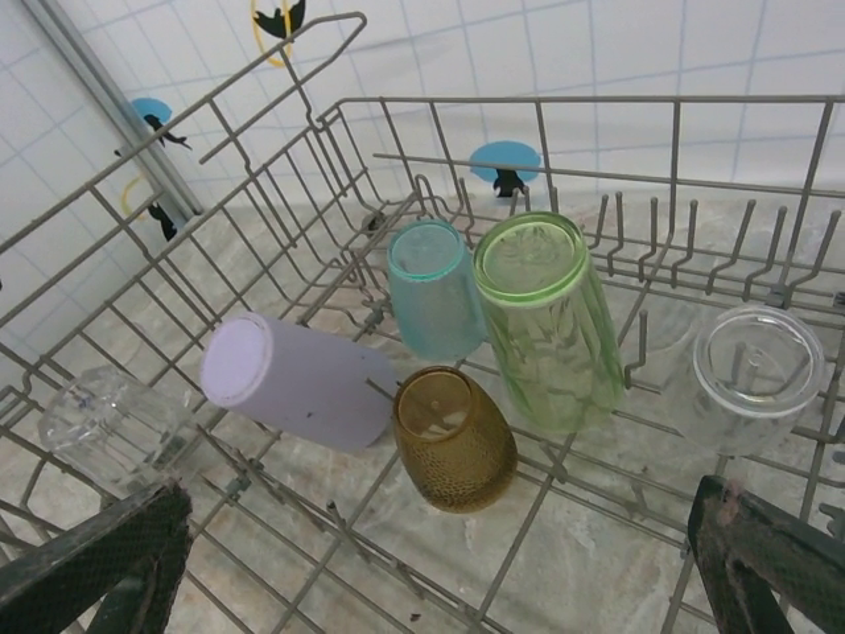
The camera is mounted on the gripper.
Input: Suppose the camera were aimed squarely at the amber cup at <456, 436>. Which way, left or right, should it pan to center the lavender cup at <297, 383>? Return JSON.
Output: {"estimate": "left"}
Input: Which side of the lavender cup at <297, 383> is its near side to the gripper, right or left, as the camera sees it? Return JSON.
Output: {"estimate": "right"}
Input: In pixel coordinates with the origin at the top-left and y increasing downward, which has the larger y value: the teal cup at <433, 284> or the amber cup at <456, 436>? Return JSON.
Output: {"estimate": "the amber cup"}
